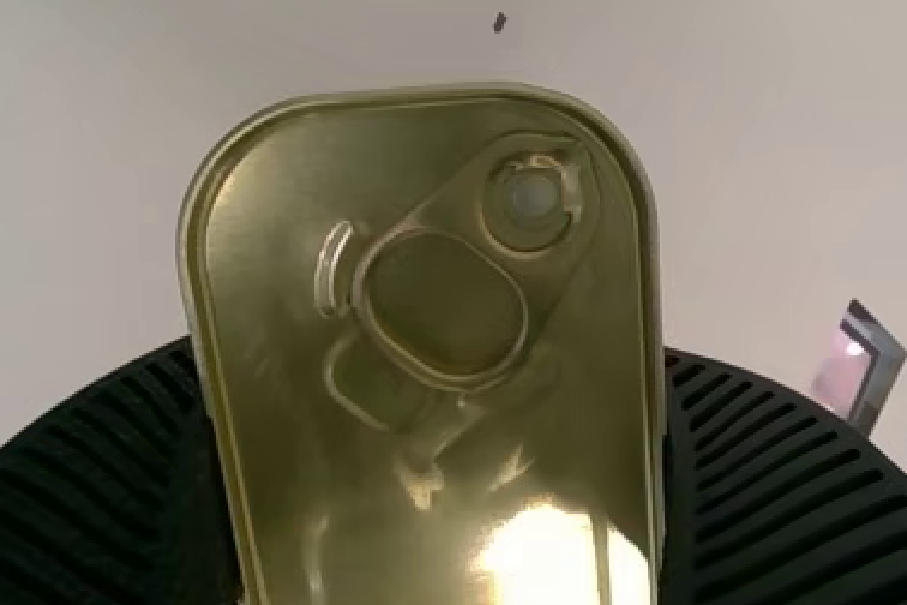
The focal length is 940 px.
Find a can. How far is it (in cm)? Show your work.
Location: (418, 267)
Opposite edges: (224, 473), (660, 442)
Apparent size = sqrt((660 - 224)**2 + (473 - 442)**2) = 437 px
Real size ~ 5.2 cm
Distance from the camera = focal length * real size / apparent size = 940 * 5.2 / 437 = 11.2 cm
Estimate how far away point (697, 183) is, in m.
0.376
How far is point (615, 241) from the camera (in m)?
0.110
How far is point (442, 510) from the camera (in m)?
0.113
